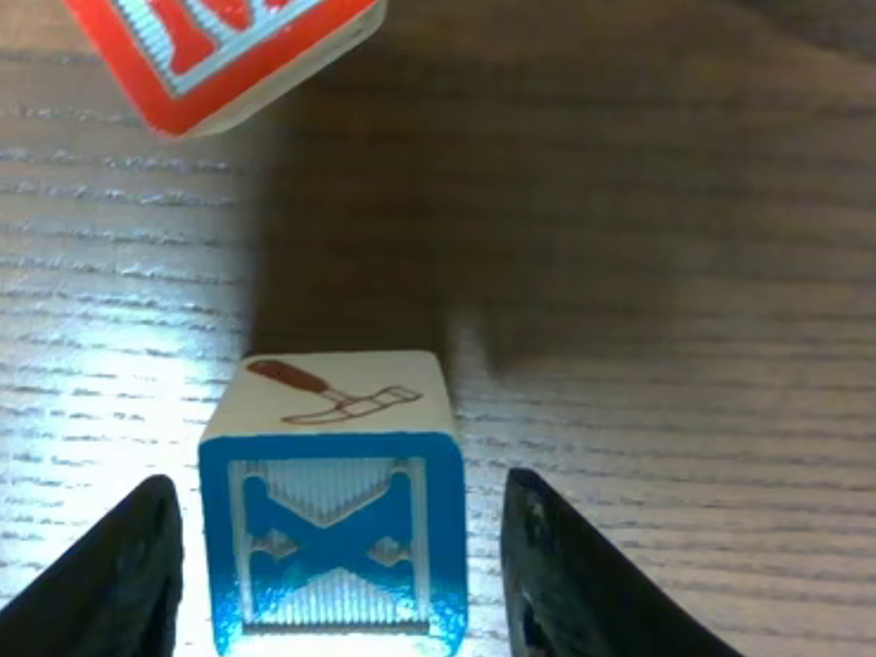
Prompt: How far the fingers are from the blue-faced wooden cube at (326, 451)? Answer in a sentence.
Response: The blue-faced wooden cube at (326, 451) lies roughly 17 millimetres from the fingertips.

